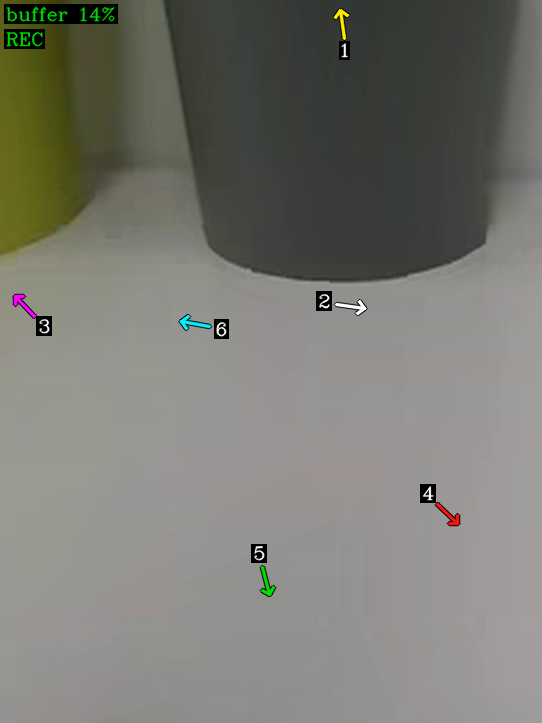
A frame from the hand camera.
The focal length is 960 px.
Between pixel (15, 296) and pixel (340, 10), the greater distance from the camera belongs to pixel (15, 296).
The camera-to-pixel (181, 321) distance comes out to 436 mm.
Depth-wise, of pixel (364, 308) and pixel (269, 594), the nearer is pixel (269, 594).
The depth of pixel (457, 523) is 299 mm.
